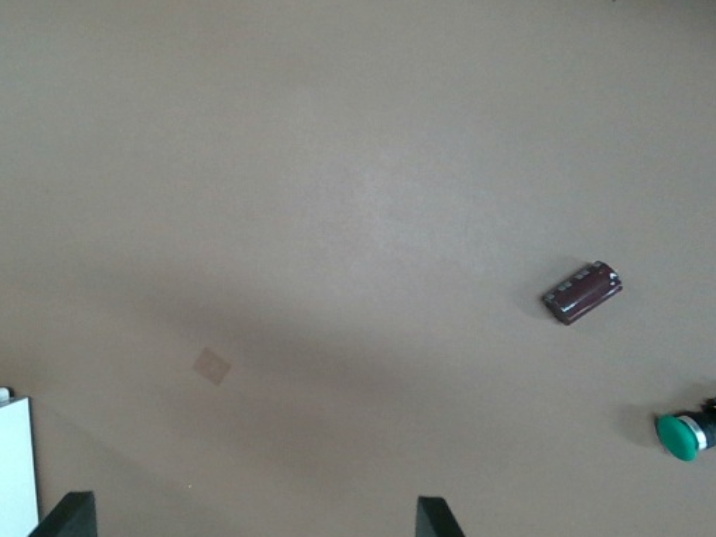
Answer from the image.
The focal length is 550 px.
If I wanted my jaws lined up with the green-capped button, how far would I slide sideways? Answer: 32.1 cm to the right, approximately.
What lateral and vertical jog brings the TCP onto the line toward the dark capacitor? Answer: Correction is 25.0 cm to the right and 5.0 cm up.
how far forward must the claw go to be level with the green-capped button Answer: 26.0 cm ahead.
